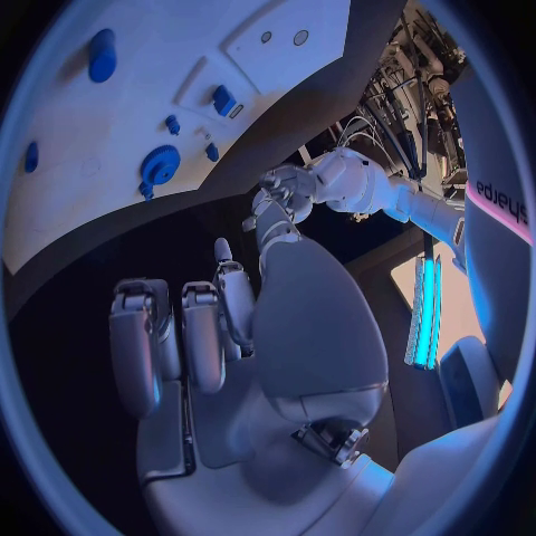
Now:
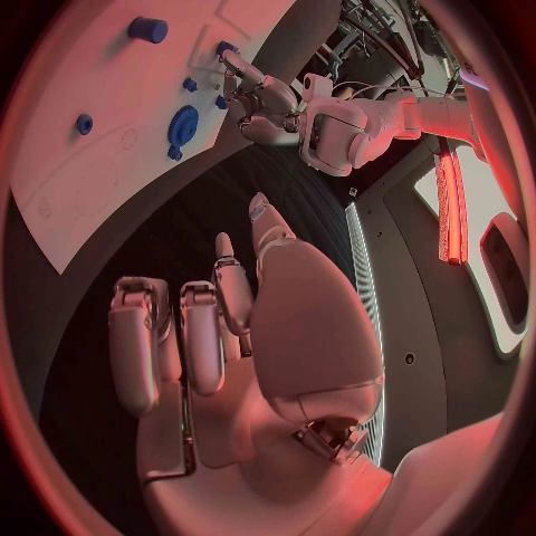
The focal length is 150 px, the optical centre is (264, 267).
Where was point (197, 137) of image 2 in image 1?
[178, 178]
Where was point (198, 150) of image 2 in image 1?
[178, 189]
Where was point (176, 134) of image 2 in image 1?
[149, 173]
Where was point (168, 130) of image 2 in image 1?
[140, 165]
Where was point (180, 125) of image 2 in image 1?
[155, 164]
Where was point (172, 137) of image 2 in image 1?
[144, 175]
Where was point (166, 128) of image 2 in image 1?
[139, 164]
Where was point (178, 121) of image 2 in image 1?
[154, 158]
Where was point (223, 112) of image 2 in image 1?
[214, 159]
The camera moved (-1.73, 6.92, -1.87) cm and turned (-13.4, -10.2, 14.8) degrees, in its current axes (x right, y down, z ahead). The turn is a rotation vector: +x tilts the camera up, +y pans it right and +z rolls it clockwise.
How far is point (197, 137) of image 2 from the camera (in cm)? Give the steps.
In image 1: (178, 178)
Lens distortion: too large to triangulate
Estimated depth ≈ 25.5 cm
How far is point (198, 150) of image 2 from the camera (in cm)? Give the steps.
In image 1: (178, 189)
Lens distortion: too large to triangulate
Estimated depth ≈ 29.3 cm
